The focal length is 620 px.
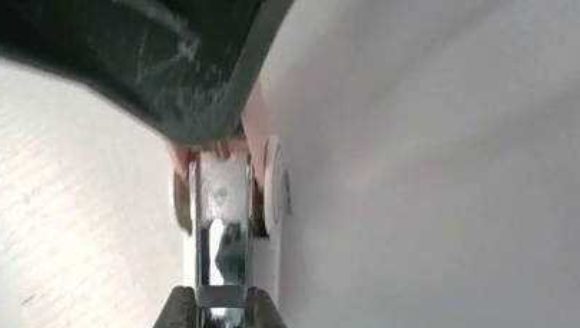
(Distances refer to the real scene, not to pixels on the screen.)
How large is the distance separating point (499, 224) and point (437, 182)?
0.067 ft

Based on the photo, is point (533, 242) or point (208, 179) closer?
point (208, 179)

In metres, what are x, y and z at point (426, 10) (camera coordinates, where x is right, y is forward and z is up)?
(0.037, 0.182, 0.042)

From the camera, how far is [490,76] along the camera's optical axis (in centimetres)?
18.0

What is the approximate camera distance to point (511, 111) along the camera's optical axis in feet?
0.586

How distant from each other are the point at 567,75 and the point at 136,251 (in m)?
0.132

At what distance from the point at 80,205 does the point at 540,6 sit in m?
0.144

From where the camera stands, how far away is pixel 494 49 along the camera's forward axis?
0.591 feet

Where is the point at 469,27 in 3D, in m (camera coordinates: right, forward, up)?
(0.049, 0.181, 0.037)

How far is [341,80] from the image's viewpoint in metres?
0.183

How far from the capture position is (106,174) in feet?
0.609

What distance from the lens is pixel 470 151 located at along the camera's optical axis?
17.9cm

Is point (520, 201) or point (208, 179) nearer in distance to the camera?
point (208, 179)

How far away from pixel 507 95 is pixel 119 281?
0.125 m

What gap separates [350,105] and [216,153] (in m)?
0.060

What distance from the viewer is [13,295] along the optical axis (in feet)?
0.607

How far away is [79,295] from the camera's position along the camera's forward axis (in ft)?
0.603

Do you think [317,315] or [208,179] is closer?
[208,179]

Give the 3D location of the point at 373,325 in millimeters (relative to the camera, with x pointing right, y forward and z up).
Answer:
(24, 177, -47)

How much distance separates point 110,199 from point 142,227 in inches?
0.51

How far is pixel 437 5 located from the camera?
18.2 cm
